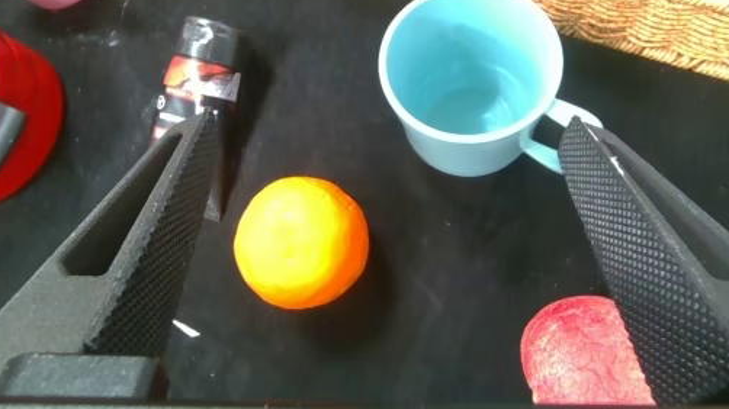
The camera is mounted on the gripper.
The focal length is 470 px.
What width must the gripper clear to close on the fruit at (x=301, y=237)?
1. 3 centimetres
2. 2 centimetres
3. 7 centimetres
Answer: 3
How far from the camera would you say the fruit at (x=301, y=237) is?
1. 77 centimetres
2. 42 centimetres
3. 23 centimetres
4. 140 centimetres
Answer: 3
